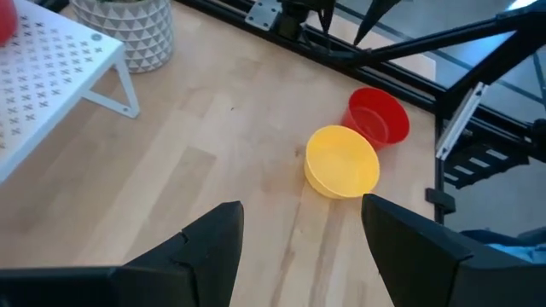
**Question:** I need to know: is point 1,124 over 53 cm from the camera?
a: No b: Yes
**Answer:** a

**Question:** Can you tell how far point 331,120 is from the camera?
a: 108.5 cm b: 50.4 cm
**Answer:** b

**Question:** Distance of point 101,91 from the lens?
a: 27.7 cm b: 41.4 cm
**Answer:** b

**Question:** For the log: distance between point 101,91 and point 382,286?
a: 50.1 cm b: 14.8 cm c: 27.3 cm d: 92.2 cm
**Answer:** a

**Question:** need distance point 482,51 to point 300,121
a: 266.4 cm b: 409.8 cm c: 630.5 cm d: 969.9 cm
**Answer:** a

**Question:** What distance is point 95,199 from the camera at?
a: 8.8 cm b: 17.5 cm c: 34.7 cm
**Answer:** c

**Question:** Give me the depth of point 482,51.
a: 462.9 cm b: 233.5 cm
**Answer:** b

